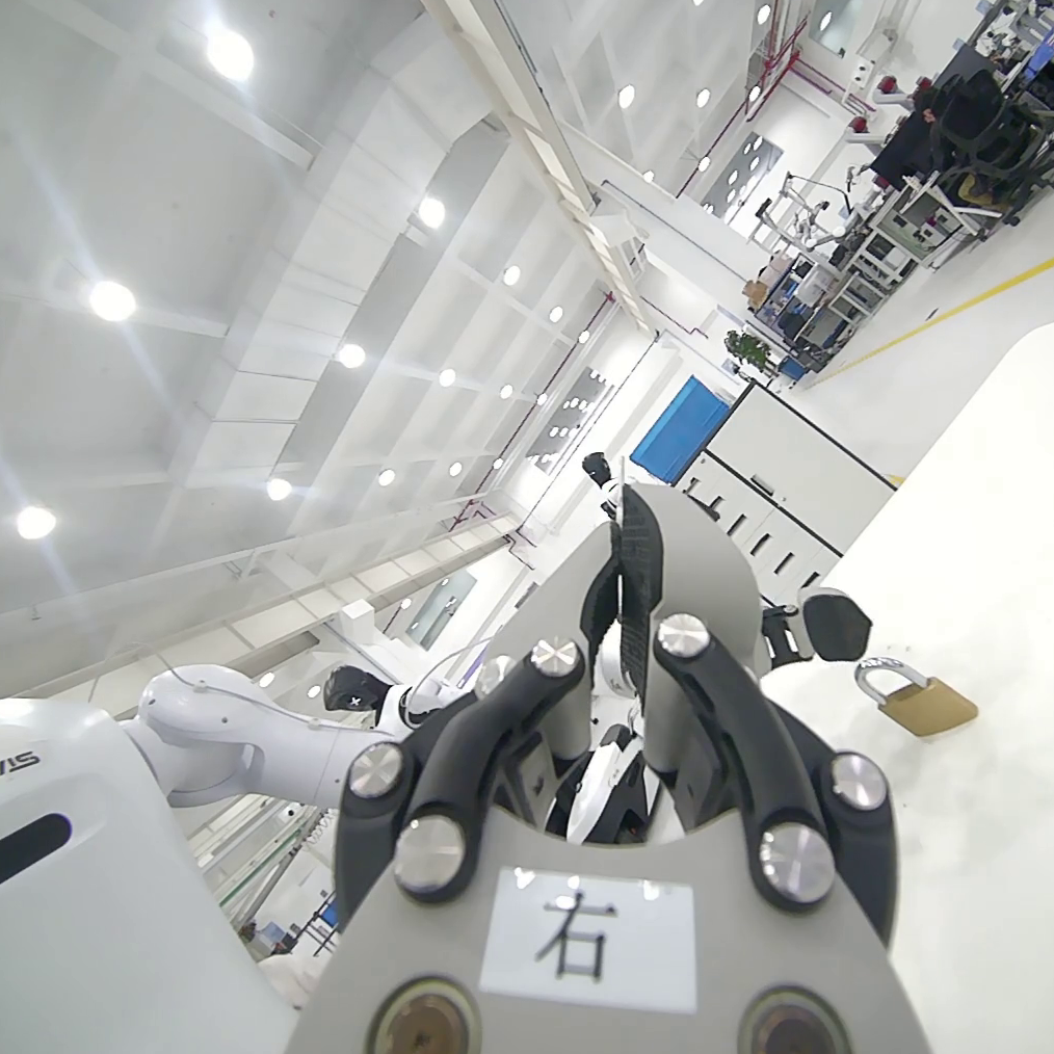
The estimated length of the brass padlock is 6.3 cm.
